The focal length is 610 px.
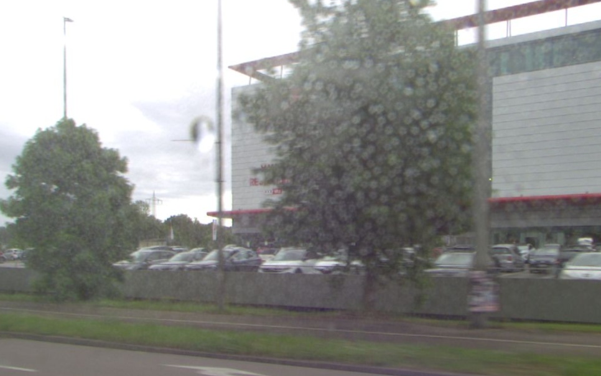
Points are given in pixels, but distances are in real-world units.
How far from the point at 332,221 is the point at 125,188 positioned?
11272mm

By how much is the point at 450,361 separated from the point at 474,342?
2101 mm

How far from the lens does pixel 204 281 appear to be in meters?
26.9

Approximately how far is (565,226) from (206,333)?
64072 millimetres

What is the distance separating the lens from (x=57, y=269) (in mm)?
22610

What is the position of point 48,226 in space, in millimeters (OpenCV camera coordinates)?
(-9096, 1383, 22230)

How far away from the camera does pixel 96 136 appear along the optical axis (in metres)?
24.1

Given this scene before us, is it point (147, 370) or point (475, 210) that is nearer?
point (147, 370)

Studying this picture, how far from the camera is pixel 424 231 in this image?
1620cm

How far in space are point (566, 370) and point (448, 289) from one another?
41.4ft

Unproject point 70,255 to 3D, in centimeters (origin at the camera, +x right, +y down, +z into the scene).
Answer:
(-847, 240, 2254)

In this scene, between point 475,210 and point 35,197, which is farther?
point 35,197

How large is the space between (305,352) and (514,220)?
6564cm

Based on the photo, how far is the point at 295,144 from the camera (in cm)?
1556

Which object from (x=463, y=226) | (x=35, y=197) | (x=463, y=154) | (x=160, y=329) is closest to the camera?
(x=160, y=329)

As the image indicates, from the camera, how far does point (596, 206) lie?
217 feet

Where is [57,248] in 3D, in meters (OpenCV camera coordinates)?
(-8.70, 2.10, 21.95)

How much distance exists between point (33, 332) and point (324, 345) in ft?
25.1

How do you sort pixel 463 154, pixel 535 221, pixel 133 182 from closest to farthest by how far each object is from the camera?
pixel 463 154 < pixel 133 182 < pixel 535 221

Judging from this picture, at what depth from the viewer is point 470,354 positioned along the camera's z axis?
9428 mm

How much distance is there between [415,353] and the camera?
969 centimetres

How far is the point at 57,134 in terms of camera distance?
22839 millimetres

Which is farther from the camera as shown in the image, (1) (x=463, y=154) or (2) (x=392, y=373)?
(1) (x=463, y=154)
